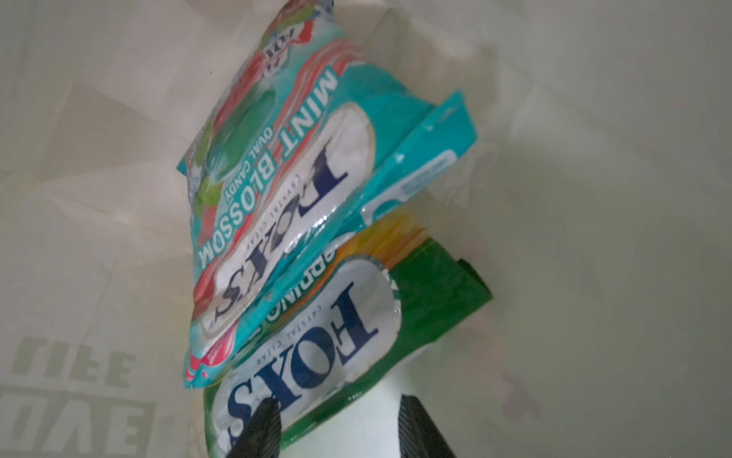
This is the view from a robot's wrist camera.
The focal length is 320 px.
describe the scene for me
A teal Fox's Mint Blossom bag partly overlaps a green Fox's bag on a pale, creased surface. Faint printed lettering shows at the lower left, and two dark gripper tips poke in from the bottom edge.
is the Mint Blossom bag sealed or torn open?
looks sealed
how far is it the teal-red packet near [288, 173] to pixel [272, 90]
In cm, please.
That's roughly 4.2 cm.
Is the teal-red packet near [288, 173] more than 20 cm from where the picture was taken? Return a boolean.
False
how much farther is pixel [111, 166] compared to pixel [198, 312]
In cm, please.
Approximately 5.7 cm.
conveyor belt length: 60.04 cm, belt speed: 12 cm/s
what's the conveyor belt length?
The conveyor belt is 60.04 cm long.
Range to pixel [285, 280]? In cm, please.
Depth: 10.0 cm.
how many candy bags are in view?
There are two candy bags in view.
